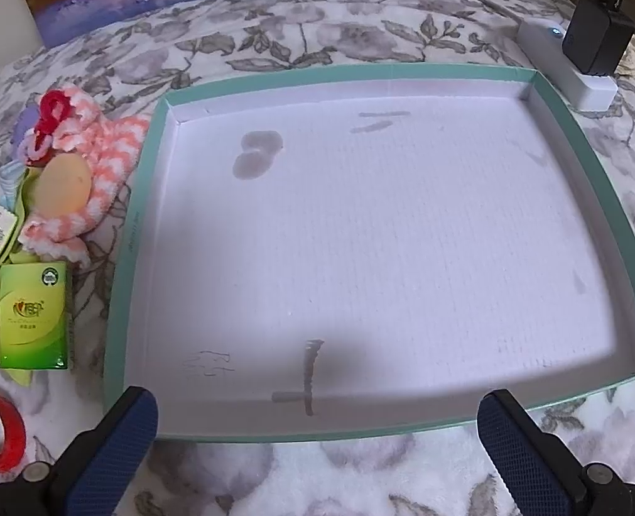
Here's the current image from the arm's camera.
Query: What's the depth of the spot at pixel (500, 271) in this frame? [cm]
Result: 20.0
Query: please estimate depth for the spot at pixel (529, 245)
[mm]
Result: 205
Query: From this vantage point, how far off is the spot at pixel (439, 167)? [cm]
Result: 23.6
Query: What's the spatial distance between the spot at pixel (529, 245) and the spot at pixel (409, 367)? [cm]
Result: 10.5
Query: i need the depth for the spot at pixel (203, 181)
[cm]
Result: 24.5
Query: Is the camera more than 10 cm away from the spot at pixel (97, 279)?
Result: yes
